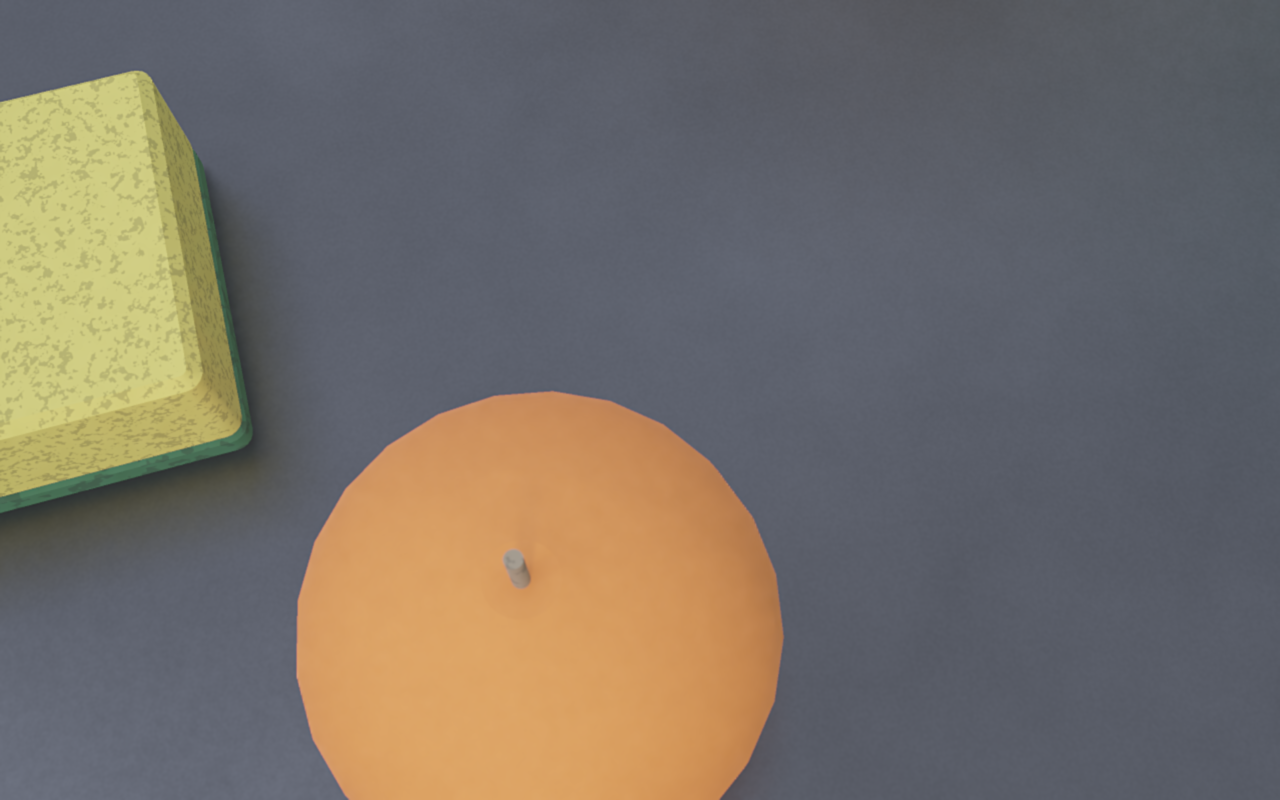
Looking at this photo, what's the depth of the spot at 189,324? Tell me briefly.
The depth of the spot at 189,324 is 21.5 centimeters.

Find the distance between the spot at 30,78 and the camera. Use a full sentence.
The estimated depth of the spot at 30,78 from the camera is 27.0 centimeters.

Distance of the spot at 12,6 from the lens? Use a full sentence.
The photo places the spot at 12,6 at a depth of 27.6 centimeters.

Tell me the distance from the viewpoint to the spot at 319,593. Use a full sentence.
The distance between the lens and the spot at 319,593 is 17.3 centimeters.

